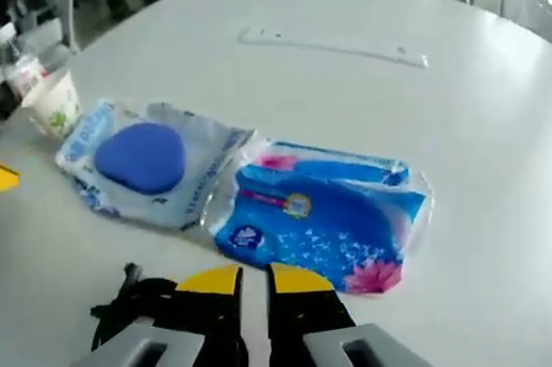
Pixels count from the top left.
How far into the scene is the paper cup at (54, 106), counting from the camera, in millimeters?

237

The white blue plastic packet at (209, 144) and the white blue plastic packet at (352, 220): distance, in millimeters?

137

